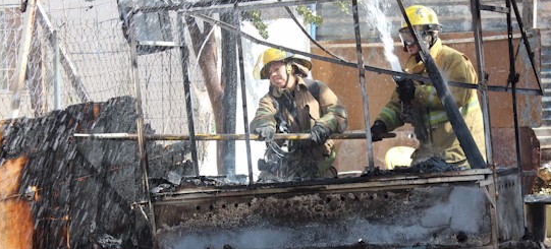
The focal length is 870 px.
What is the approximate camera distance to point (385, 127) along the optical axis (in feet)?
22.4

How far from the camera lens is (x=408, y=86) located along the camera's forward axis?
6.68 m

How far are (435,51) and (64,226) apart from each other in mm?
3021

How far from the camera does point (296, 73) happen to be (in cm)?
723

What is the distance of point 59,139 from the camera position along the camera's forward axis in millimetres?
6210

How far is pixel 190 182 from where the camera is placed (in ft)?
19.7

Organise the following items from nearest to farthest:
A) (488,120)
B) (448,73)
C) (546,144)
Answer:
(488,120) < (448,73) < (546,144)

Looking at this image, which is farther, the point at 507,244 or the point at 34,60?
the point at 34,60

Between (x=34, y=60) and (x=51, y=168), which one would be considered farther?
(x=34, y=60)

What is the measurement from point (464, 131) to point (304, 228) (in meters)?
1.24

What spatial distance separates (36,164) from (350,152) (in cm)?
651

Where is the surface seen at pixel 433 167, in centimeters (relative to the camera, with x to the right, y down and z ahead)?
(104, 28, 574)

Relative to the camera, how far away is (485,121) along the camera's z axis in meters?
5.53

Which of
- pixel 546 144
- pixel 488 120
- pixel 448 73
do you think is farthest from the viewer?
pixel 546 144

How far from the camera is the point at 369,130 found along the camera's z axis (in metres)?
5.83

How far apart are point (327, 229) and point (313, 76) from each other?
6.60 metres

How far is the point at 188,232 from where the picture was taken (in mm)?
5925

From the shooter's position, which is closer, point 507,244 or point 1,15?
point 507,244

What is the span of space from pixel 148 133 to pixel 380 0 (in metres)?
6.44

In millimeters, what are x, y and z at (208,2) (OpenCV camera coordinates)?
(-459, -835, 5965)

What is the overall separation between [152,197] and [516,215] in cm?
259

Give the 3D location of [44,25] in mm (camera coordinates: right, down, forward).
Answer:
(-1858, -795, 7065)

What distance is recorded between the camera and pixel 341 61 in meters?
6.37
